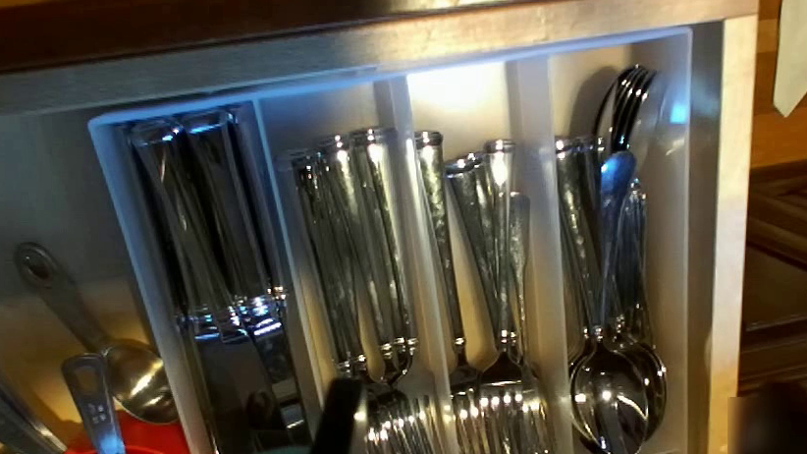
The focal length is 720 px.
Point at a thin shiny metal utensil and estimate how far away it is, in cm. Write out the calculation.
Pixel: (135, 366)
Edges: (33, 243), (172, 421)
Size in pixels = sqrt((172 - 33)**2 + (421 - 243)**2) = 226 px
Actual size ~ 11.6 cm
Distance from the camera = focal length * actual size / size in pixels = 720 * 11.6 / 226 = 37.0 cm
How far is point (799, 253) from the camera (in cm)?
84.5
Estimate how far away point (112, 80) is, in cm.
29.2
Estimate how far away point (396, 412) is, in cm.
41.9
